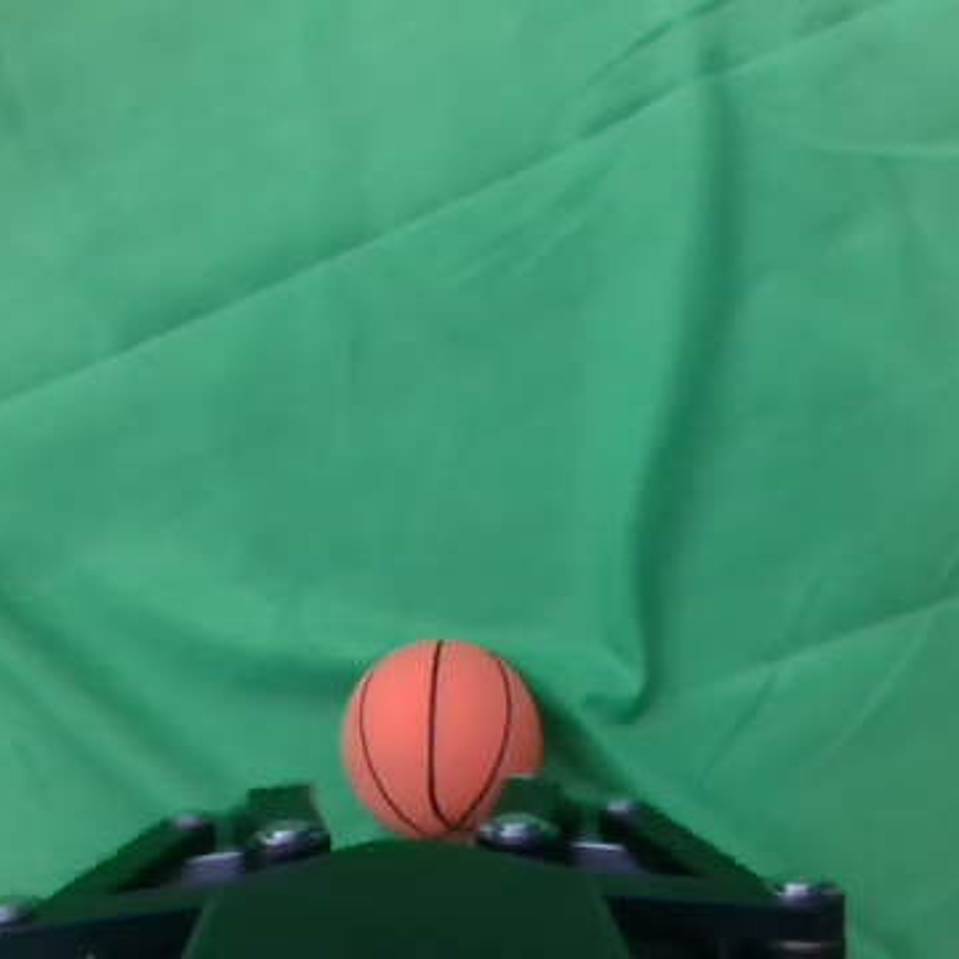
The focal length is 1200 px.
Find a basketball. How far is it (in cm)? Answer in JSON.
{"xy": [443, 720], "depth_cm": 34.3}
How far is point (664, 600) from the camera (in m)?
0.385
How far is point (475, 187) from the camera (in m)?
0.395
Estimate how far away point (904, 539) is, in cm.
37.6
